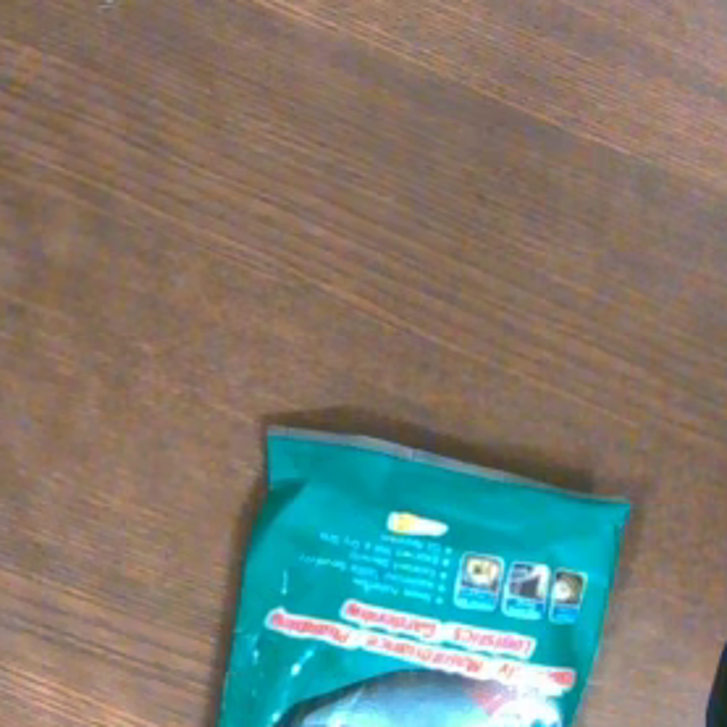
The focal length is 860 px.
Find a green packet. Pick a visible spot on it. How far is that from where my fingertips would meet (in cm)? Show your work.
Where the fingertips would meet: at (288, 691), depth ~ 9.5 cm
Green packet: at (431, 562), depth ~ 31.3 cm
Ahead = object depth - fingertip depth = 31.3 - 9.5 = 21.8 cm
Right of the fingertips ~ 5.0 cm
Down from the fingertips ~ 3.0 cm
Straight-line distance = sqrt(ahead**2 + right**2 + down**2) = sqrt(21.8**2 + 5.0**2 + 3.0**2) = 22.6 cm
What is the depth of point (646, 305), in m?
0.351
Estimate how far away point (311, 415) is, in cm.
34.0
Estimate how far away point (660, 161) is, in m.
0.356
